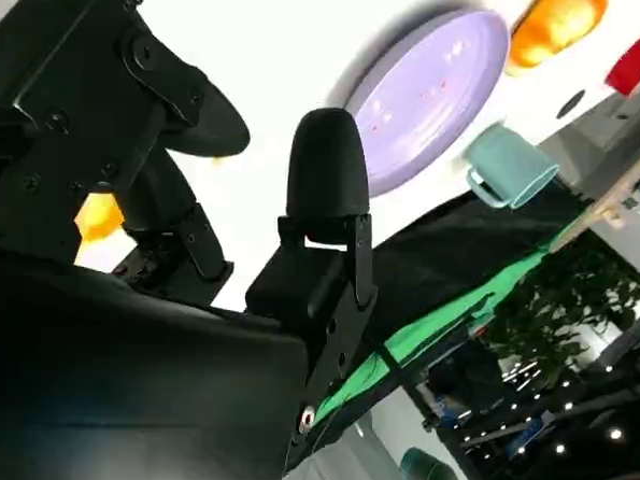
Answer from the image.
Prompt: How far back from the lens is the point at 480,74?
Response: 15.8 inches

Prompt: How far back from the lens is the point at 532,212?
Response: 41.9 inches

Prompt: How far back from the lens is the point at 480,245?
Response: 39.7 inches

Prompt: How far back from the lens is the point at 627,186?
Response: 72.5 inches

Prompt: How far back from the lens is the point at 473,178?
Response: 23.0 inches

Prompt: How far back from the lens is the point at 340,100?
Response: 12.6 inches

